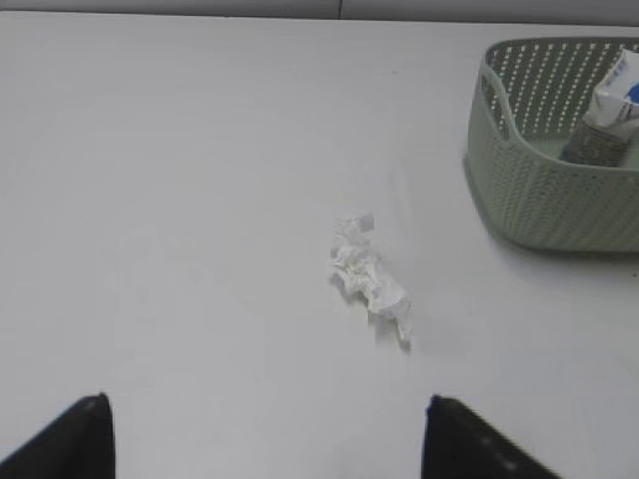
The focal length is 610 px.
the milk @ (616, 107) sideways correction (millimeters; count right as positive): +228
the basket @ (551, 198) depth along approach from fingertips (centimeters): 29.4
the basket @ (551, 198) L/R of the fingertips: right
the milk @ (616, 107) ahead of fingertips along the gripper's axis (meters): 0.312
